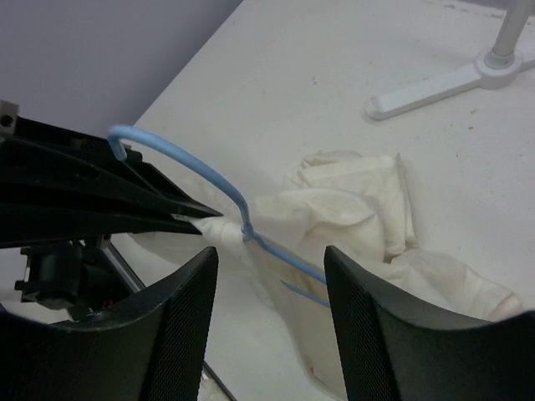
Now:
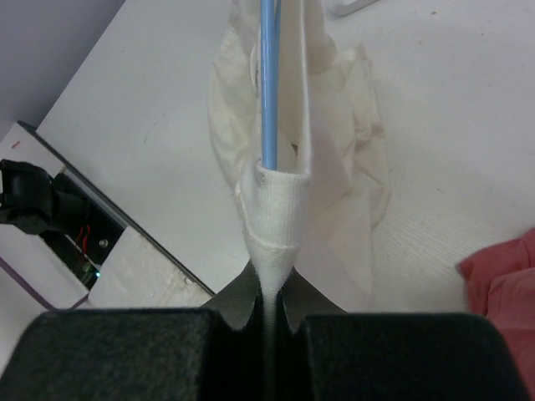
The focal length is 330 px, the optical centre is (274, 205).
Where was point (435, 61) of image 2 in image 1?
[473, 177]
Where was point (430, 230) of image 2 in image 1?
hidden
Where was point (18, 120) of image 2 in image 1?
hidden
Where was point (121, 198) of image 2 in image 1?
[147, 274]
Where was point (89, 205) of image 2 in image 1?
[115, 278]
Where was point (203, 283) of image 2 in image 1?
[220, 380]
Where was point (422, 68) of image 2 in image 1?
[459, 182]
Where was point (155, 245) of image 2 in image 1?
hidden
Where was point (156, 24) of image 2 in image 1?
[199, 105]
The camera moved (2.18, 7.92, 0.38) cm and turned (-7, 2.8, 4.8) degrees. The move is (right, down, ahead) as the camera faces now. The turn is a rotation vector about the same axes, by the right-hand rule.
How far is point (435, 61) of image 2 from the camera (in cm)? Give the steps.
In image 1: (473, 177)
Lens distortion: small
Corrected for the turn = (473, 177) rotated by (7, -2.8, -4.8) degrees = (451, 121)
Shift in y = 121 - 61 = 60 px
Pixels from centre = 121 - 205 = -84 px
Depth = (focal length × move down - pixels from centre × move ahead) / shift = (330 × 7.92 - (-84) × 0.38) / 60 = (2613.6 - (-31.92)) / 60 = 2645.52 / 60 = 44.1 cm
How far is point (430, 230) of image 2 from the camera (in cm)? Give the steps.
In image 1: hidden, so can't triangulate
Depth ≈ 38.6 cm
